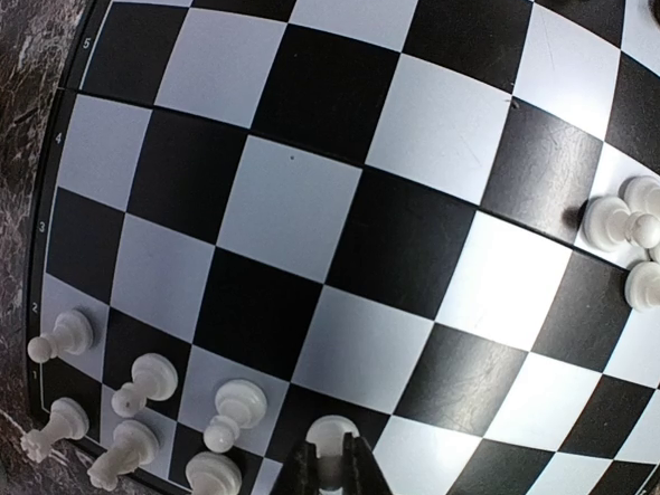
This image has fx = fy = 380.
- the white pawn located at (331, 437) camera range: 10 centimeters
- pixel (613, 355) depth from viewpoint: 10 centimeters
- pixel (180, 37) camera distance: 9 centimeters
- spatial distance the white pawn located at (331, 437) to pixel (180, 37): 13 centimeters
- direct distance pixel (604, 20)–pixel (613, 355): 10 centimeters
